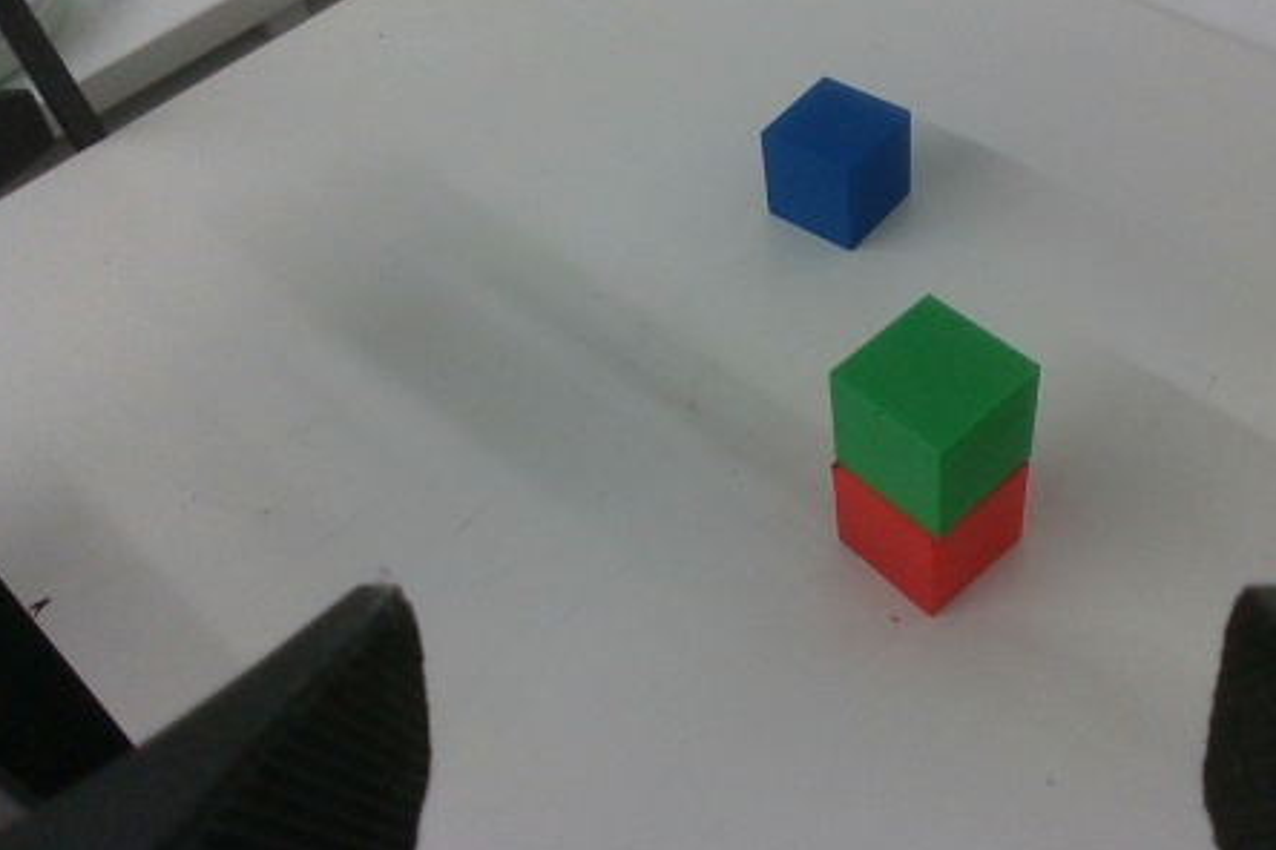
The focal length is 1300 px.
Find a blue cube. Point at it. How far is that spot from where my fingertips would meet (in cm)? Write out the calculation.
Where the fingertips would meet: at (820, 685), depth ~ 11.9 cm
Blue cube: at (840, 139), depth ~ 57.8 cm
Ahead = object depth - fingertip depth = 57.8 - 11.9 = 45.9 cm
Right of the fingertips ~ 3.5 cm
Down from the fingertips ~ -12.1 cm
Straight-line distance = sqrt(ahead**2 + right**2 + down**2) = sqrt(45.9**2 + 3.5**2 + (-12.1)**2) = 47.6 cm
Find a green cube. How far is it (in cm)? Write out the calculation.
Location: (935, 386)
Edge pixels: (864, 480), (1002, 342)
Size in the image = sqrt((1002 - 864)**2 + (480 - 342)**2) = 195 px
True size ~ 6.8 cm
Distance = focal length * true size / size in the image = 1300 * 6.8 / 195 = 45.3 cm
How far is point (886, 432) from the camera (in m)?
0.427
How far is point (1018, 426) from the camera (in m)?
0.438
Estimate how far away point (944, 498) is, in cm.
42.9
